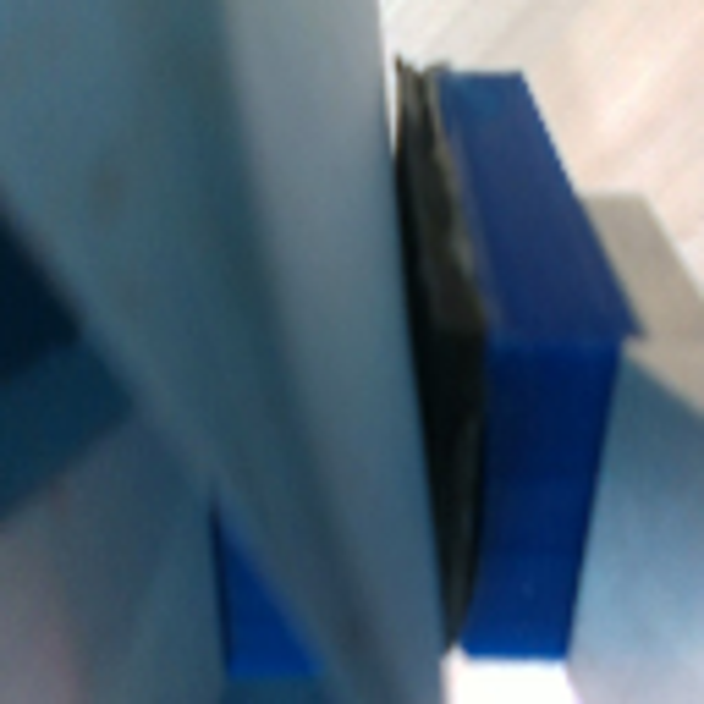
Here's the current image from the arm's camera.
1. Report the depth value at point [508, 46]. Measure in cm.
Approximately 18.1cm
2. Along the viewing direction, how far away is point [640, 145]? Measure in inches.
Approximately 7.9in
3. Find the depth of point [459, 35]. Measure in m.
Approximately 0.177m
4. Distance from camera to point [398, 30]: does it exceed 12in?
No
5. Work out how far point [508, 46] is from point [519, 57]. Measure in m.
Approximately 0.004m
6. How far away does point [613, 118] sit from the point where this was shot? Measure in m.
Approximately 0.195m
